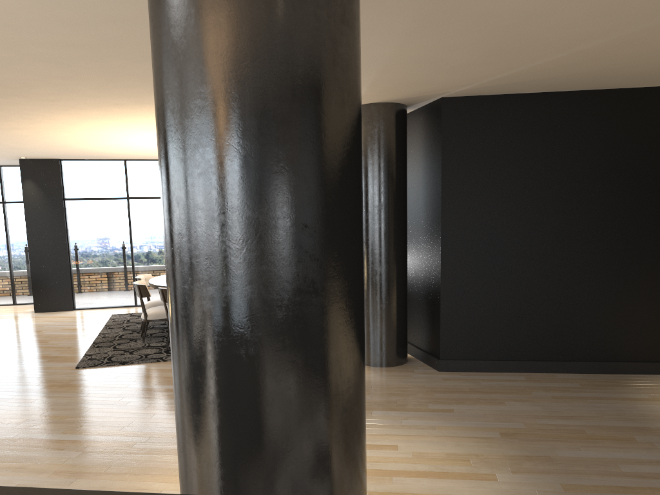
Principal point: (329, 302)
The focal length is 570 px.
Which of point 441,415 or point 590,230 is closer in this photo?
point 441,415

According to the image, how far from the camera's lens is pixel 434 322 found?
598 centimetres

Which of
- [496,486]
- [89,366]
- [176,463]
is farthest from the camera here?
[89,366]

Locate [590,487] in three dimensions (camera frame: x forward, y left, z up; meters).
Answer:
(3.36, -1.53, -1.09)

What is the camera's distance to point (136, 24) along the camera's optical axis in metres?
3.29

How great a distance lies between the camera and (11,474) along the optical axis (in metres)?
3.72

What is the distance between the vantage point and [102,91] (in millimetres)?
4941

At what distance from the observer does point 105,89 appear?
487 centimetres

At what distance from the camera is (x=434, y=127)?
571 centimetres

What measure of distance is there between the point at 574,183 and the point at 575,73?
44.3 inches

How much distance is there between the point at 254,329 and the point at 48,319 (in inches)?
346

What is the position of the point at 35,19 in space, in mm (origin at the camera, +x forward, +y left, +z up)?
(3157, 1632, 1570)

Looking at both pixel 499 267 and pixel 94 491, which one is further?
pixel 499 267

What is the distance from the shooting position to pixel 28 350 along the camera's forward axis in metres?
7.29

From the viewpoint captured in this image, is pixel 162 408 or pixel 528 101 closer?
pixel 162 408

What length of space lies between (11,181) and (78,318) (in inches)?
140

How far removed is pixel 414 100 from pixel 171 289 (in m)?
4.29

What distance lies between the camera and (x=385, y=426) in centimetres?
440

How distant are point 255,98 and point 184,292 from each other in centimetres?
74

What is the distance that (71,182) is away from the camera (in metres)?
10.3

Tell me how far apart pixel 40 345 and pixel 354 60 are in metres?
6.80

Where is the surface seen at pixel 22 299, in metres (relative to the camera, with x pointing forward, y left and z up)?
(11.45, 6.20, 0.05)

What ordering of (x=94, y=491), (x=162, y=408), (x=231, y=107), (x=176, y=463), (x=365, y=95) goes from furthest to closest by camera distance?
(x=365, y=95)
(x=162, y=408)
(x=176, y=463)
(x=231, y=107)
(x=94, y=491)
